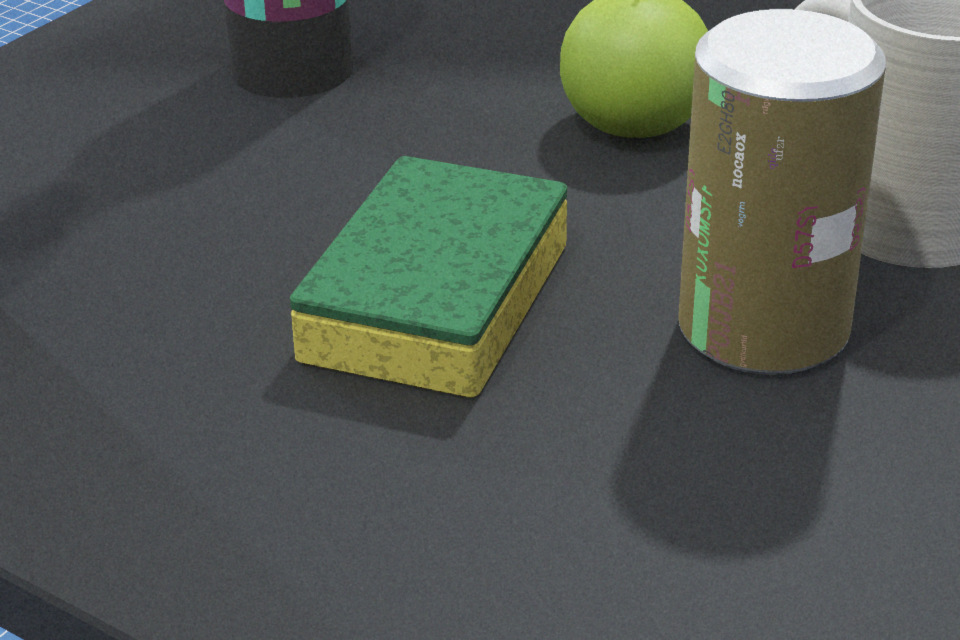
distance from camera to the mug at [912, 129]:
27.5 in.
distant one of the point at [241, 45], the can at [778, 188]:
The point at [241, 45].
foreground pick, the point at [601, 125] vs the sponge at [431, 276]:
The sponge at [431, 276].
camera depth of the point at [787, 506]:
24.0 in.
the point at [949, 632] depth:
22.0 in.
the point at [347, 321] depth from viewpoint:
25.9 in.
estimated 3D distance, the can at [778, 188] to the mug at [912, 129]:
4.1 in.
the point at [876, 194] distance to camera:
28.4 in.
